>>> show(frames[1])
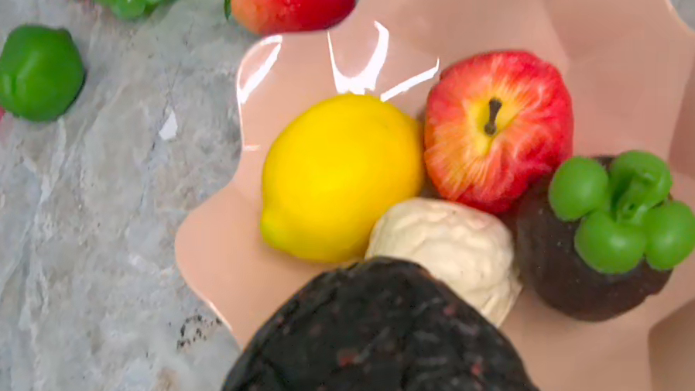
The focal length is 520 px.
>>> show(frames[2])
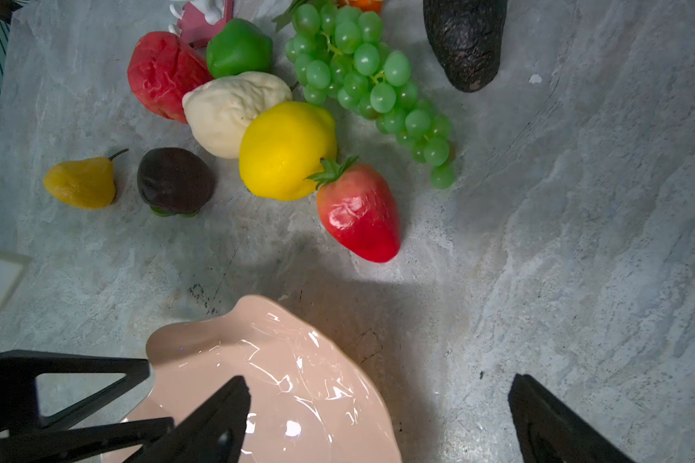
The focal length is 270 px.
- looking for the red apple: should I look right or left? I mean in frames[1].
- Right
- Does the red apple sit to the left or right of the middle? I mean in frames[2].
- Left
